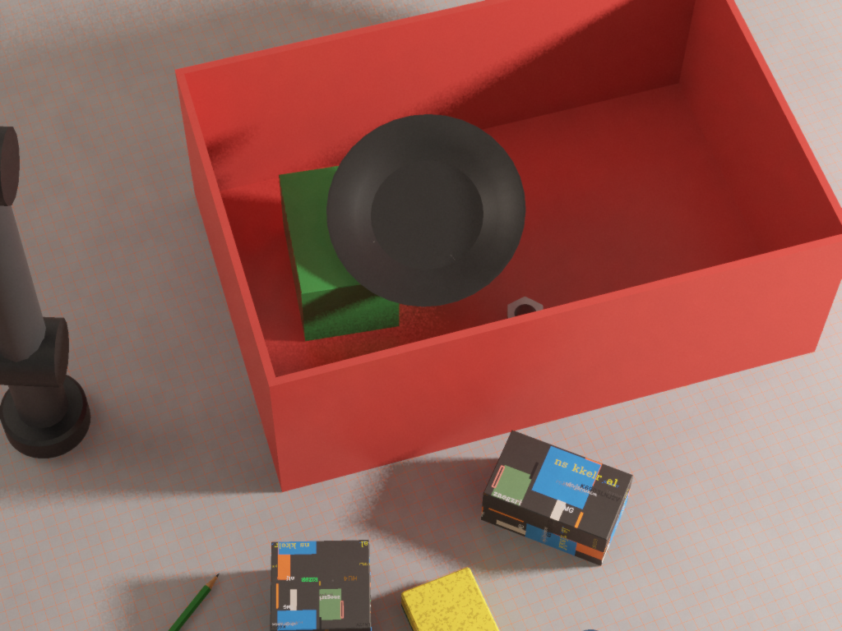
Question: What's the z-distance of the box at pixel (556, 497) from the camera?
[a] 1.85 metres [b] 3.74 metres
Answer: a

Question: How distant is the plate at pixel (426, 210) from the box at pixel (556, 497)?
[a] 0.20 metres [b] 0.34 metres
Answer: b

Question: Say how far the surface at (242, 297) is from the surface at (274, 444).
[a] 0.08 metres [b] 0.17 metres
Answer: b

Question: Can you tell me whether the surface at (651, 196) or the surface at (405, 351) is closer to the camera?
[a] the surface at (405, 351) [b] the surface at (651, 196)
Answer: a

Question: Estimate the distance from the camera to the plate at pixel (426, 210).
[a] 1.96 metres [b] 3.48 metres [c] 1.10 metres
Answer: a

